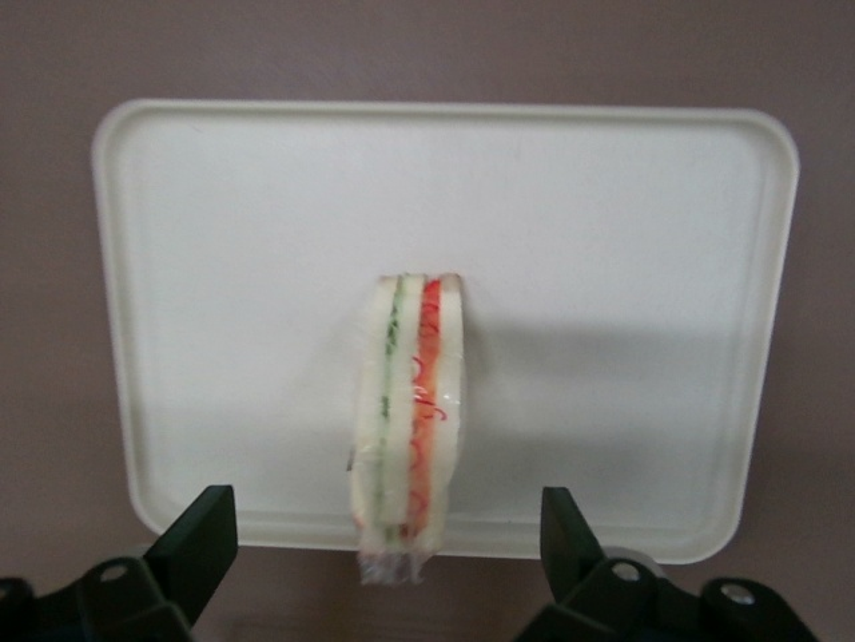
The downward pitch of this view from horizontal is 78 deg.
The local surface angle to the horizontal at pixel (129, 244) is 2 deg.
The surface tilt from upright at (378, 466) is 86 deg.
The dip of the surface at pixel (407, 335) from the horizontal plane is 55 deg.
